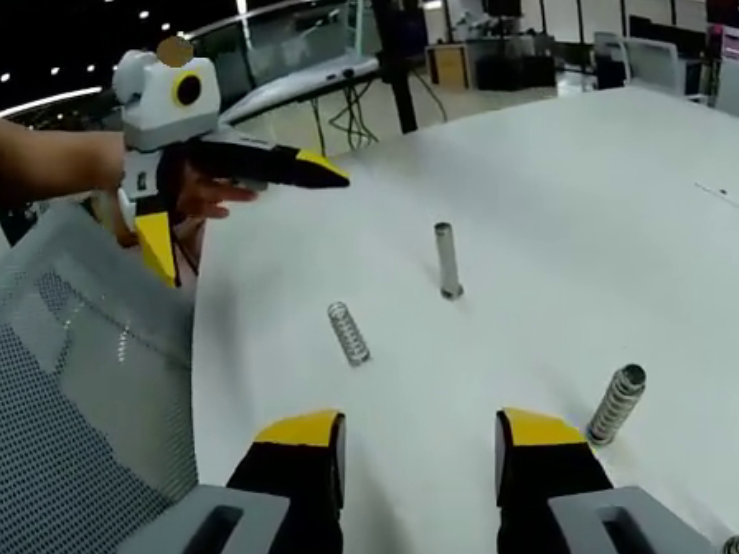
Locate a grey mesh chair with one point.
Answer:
(32, 417)

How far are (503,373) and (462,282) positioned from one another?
9.0cm

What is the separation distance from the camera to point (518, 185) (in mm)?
365

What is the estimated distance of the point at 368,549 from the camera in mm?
128

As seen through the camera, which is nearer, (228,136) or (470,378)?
(470,378)

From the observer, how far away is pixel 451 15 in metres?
4.697

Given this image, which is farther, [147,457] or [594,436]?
[147,457]

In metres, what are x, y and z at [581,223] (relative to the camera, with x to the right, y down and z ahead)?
(0.197, -0.049, 0.281)

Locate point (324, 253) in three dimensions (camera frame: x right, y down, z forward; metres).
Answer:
(-0.045, -0.023, 0.344)

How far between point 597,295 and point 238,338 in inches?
11.00

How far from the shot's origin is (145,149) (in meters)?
0.203

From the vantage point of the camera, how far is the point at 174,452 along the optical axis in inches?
7.88

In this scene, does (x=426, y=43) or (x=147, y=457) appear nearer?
(x=147, y=457)

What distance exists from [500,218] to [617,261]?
0.123 meters

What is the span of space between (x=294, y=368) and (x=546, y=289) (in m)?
0.189

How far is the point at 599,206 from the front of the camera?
29.6 cm

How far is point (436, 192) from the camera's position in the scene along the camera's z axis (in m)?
0.396

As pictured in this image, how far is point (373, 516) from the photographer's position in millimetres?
142
